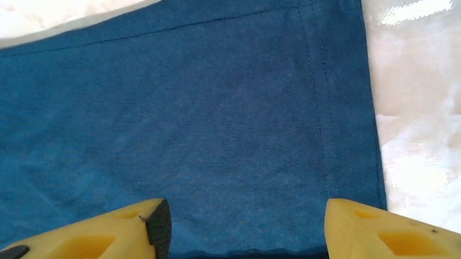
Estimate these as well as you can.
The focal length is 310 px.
After going 3.5 centimeters forward, am I still short of the hemmed navy t-shirt located at (230, 103)?
yes
To get my fingers lined up with the hemmed navy t-shirt located at (230, 103), which way and how far do I move sideways? Answer in a sentence.
With respect to the gripper tips, the lateral displacement of the hemmed navy t-shirt located at (230, 103) is 0.8 centimeters to the left.
